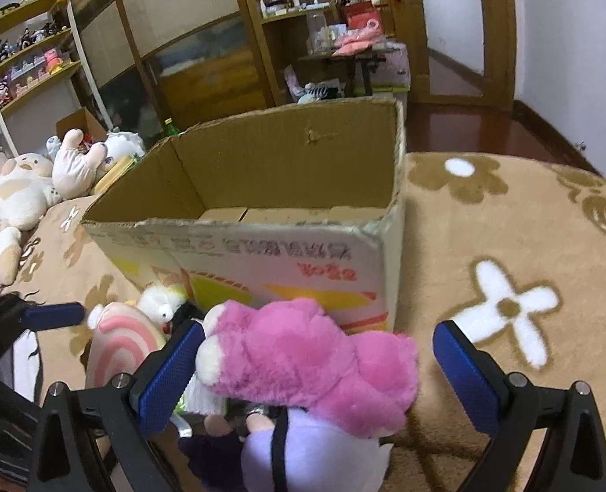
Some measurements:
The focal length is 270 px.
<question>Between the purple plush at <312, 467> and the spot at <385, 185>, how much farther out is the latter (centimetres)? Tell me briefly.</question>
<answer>Estimated 15.6 cm.</answer>
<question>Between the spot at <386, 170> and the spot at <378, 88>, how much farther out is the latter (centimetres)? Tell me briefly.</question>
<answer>Estimated 95.1 cm.</answer>
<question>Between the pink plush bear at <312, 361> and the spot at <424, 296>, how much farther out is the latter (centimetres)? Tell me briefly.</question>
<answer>Estimated 7.7 cm.</answer>
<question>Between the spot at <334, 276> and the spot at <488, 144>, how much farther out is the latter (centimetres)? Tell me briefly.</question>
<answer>Estimated 99.1 cm.</answer>
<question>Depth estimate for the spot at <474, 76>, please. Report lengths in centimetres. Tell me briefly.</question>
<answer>It's about 128.0 cm away.</answer>
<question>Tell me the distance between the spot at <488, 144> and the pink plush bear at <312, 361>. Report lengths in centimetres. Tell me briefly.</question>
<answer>Roughly 150.9 cm.</answer>
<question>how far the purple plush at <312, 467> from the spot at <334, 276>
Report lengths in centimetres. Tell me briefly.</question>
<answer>approx 8.4 cm</answer>
